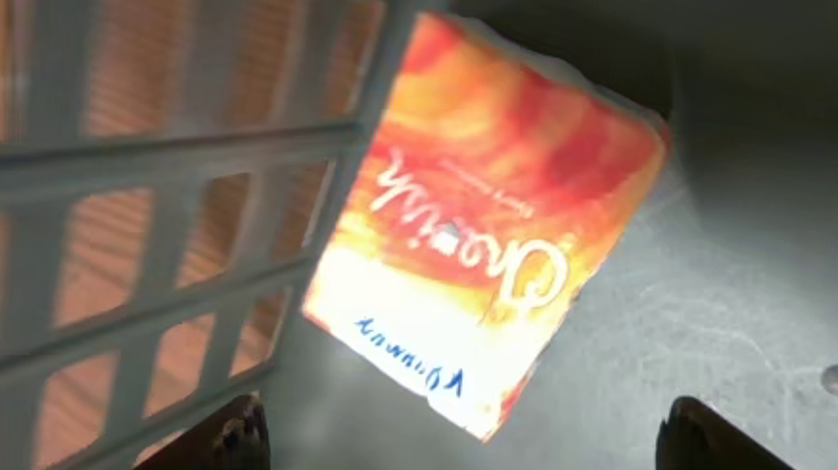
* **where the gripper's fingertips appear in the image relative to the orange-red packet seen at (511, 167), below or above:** Below.
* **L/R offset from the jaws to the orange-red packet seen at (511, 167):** Right 1.0 cm.
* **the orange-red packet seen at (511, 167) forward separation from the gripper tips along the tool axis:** 4.2 cm.
